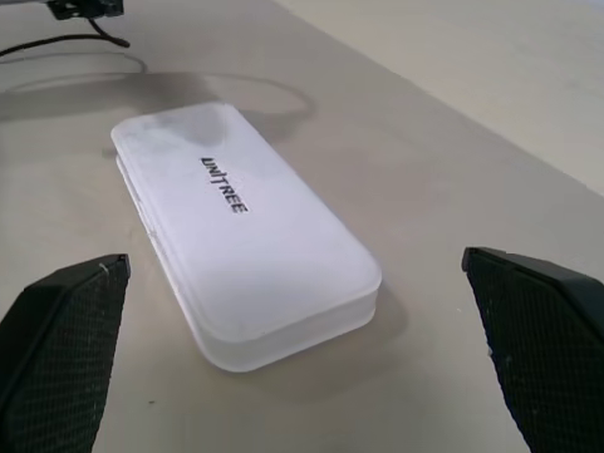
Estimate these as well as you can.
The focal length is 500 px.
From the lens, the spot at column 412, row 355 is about 8.8 inches away.
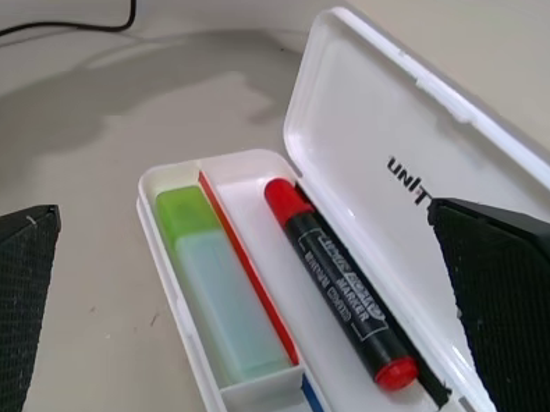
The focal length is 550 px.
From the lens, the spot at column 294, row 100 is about 12.4 inches away.
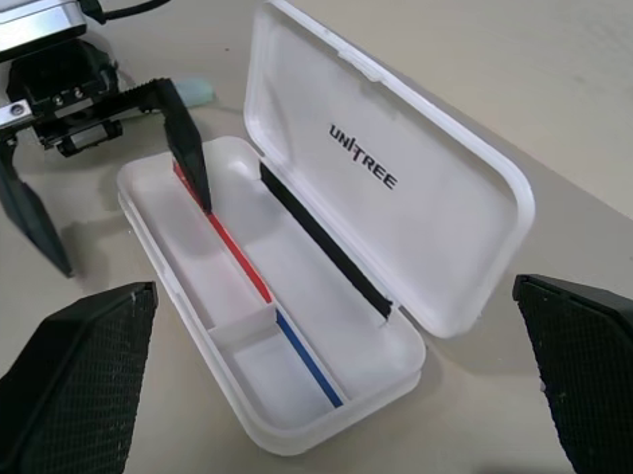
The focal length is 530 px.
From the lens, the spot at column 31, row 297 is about 10.2 inches away.
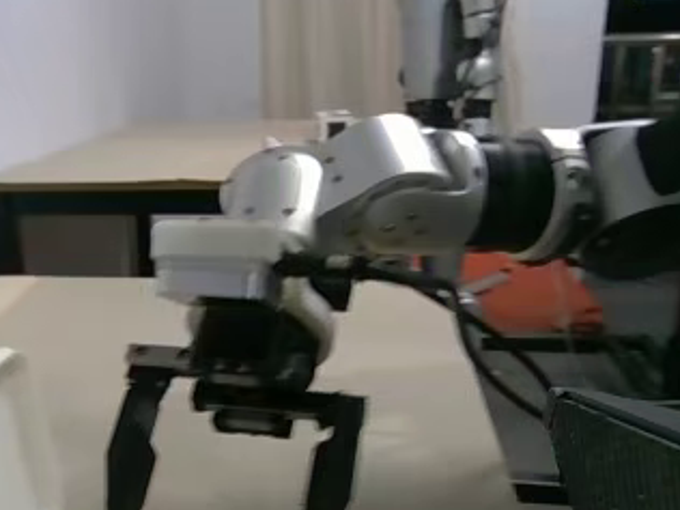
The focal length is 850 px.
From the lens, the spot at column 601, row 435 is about 3.8 inches away.
